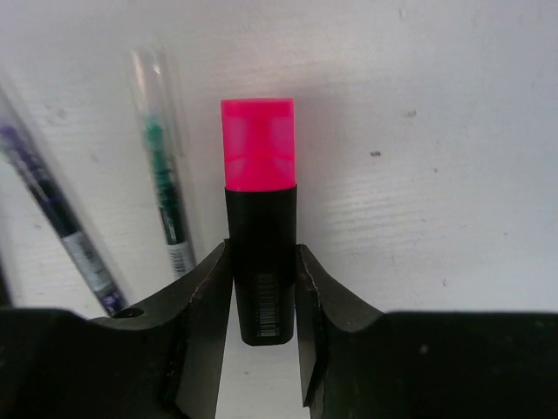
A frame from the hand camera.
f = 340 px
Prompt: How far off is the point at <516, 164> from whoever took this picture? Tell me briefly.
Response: Maybe 0.150 m.

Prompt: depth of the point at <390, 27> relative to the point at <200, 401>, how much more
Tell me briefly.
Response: 0.057 m, approximately.

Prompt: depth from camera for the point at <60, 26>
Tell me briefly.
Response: Roughly 0.139 m.

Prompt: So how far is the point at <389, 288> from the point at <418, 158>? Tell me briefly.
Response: About 0.065 m, straight-line.

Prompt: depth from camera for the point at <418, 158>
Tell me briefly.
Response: Estimated at 0.151 m.

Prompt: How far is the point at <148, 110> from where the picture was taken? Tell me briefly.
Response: Roughly 0.148 m from the viewpoint.

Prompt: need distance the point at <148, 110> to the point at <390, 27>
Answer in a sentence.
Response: It's about 0.106 m.

